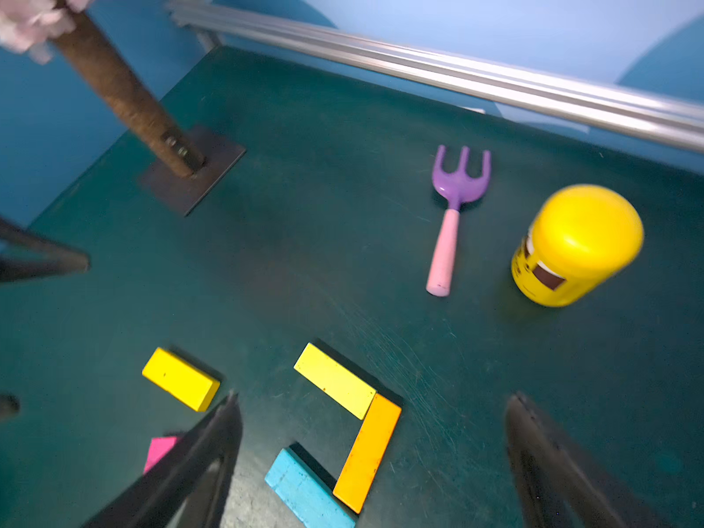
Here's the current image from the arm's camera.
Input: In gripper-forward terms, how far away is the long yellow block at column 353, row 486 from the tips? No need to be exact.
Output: Around 9 cm.
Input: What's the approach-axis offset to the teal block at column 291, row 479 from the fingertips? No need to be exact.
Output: Around 10 cm.
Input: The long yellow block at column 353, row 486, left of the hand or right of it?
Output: Left.
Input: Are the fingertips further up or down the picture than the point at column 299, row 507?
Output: Up.
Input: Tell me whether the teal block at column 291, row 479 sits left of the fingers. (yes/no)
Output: Yes.
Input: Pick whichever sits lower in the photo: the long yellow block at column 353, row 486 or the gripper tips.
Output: The long yellow block at column 353, row 486.
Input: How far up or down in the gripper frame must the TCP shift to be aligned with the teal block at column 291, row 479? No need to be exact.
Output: Down 22 cm.
